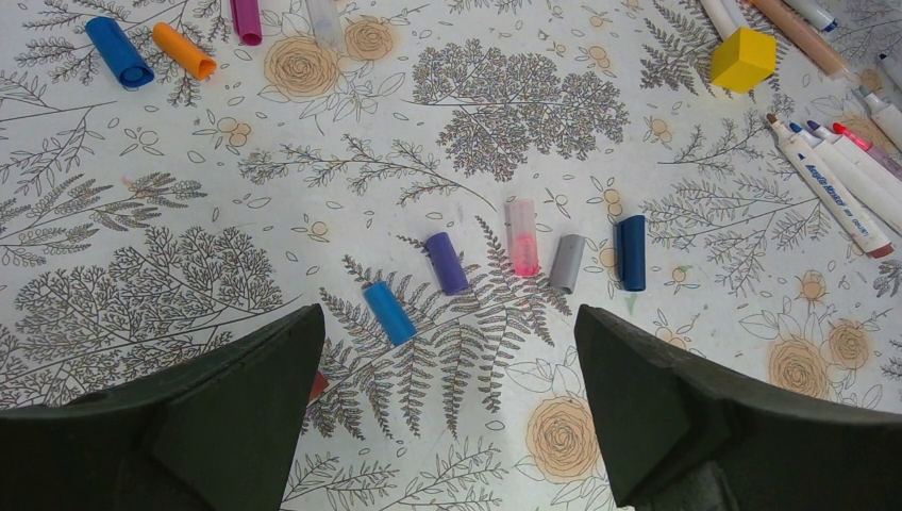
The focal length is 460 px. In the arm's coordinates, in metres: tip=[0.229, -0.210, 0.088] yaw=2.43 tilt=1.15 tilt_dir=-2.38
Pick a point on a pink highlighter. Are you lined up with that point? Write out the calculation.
Pink highlighter: pixel (521, 212)
Where the gripper would land if lowered straight down: (416, 341)
Error right in the image ≈ 0.054 m
Error up in the image ≈ 0.068 m
Image right, in the arm's axes = (cos(yaw), sin(yaw)) = (cos(2.43), sin(2.43)) = (-0.757, 0.653)
Image up, in the arm's axes = (-sin(yaw), cos(yaw)) = (-0.653, -0.757)
Move = error right · image right + error up · image up = 0.054 · (-0.757, 0.653) + 0.068 · (-0.653, -0.757) = (-0.085, -0.016) m
Target = tip + move = (0.229, -0.210) + (-0.085, -0.016) = (0.144, -0.226) m
Distance to move = √((-0.085)² + (-0.016)²) = 0.086 m
Lined up (within 0.02 m)? 0.086 ≥ 0.02, so no
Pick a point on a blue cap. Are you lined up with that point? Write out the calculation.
Blue cap: pixel (393, 318)
Where the gripper would land if lowered straight down: (416, 341)
Error right in the image ≈ -0.012 m
Error up in the image ≈ 0.009 m
Image right, in the arm's axes = (cos(yaw), sin(yaw)) = (cos(2.43), sin(2.43)) = (-0.757, 0.653)
Image up, in the arm's axes = (-sin(yaw), cos(yaw)) = (-0.653, -0.757)
Move = error right · image right + error up · image up = -0.012 · (-0.757, 0.653) + 0.009 · (-0.653, -0.757) = (0.003, -0.015) m
Target = tip + move = (0.229, -0.210) + (0.003, -0.015) = (0.232, -0.225) m
Distance to move = √(0.003² + (-0.015)²) = 0.015 m
Lined up (within 0.02 m)? 0.015 < 0.02, so yes
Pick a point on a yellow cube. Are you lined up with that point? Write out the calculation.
Yellow cube: pixel (744, 58)
Where the gripper would land if lowered straight down: (416, 341)
Error right in the image ≈ 0.192 m
Error up in the image ≈ 0.169 m
Image right, in the arm's axes = (cos(yaw), sin(yaw)) = (cos(2.43), sin(2.43)) = (-0.757, 0.653)
Image up, in the arm's axes = (-sin(yaw), cos(yaw)) = (-0.653, -0.757)
Move = error right · image right + error up · image up = 0.192 · (-0.757, 0.653) + 0.169 · (-0.653, -0.757) = (-0.256, -0.003) m
Target = tip + move = (0.229, -0.210) + (-0.256, -0.003) = (-0.027, -0.213) m
Distance to move = √((-0.256)² + (-0.003)²) = 0.256 m
Lined up (within 0.02 m)? 0.256 ≥ 0.02, so no
